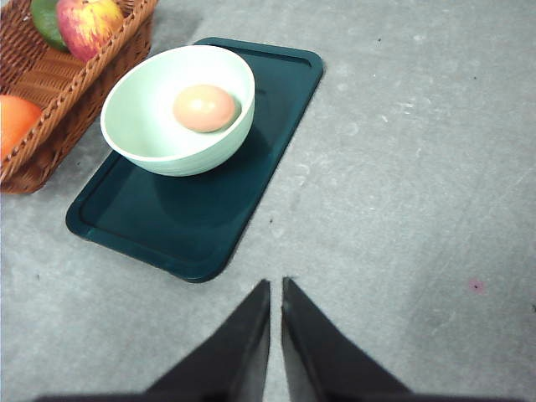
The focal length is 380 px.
Which way should I slide the crop box to centre the bowl at 140,127, left or right?
Left

Would you advise leaving a bigger empty area for the bowl at 140,127 than for the egg at 203,108 on a desk?
Yes

To set a sponge in the opposite half of the image from the green lime-like fruit at 45,20, should the robot put it in the right or left half?
Right

To slip past the green lime-like fruit at 45,20 without contact, should the gripper travel along the right or left part of the frame?
Right

